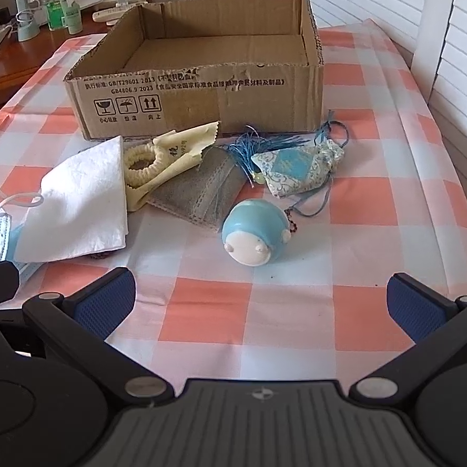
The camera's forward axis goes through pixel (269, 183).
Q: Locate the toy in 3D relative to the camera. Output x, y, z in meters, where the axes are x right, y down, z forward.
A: -0.002, 0.032, 0.257
